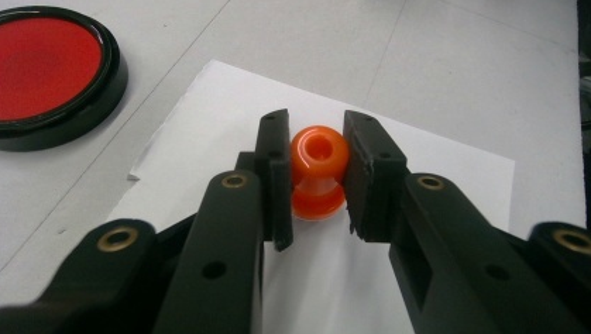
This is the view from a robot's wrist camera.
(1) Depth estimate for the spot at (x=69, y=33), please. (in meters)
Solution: 0.133 meters
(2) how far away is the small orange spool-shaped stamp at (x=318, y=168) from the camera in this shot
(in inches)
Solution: 3.8 inches
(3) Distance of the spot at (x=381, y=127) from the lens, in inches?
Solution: 3.8 inches
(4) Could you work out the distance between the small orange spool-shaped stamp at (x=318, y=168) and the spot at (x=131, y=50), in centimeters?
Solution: 11.6 centimeters
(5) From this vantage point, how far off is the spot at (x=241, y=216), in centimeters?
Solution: 6.3 centimeters
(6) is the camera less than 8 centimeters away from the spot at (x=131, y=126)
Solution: no
